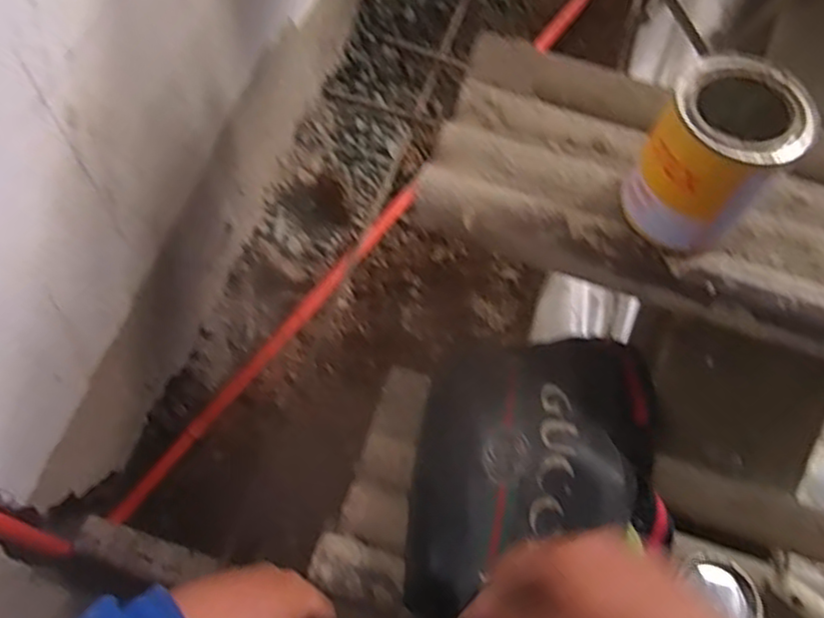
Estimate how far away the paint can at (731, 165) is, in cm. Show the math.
Edge pixels: (786, 72), (633, 229)
Real size ~ 14.6 cm
Apparent size = sqrt((786 - 633)**2 + (229 - 72)**2) = 219 px
Focal length ~ 670 px
Distance from the camera = focal length * real size / apparent size = 670 * 14.6 / 219 = 44.7 cm
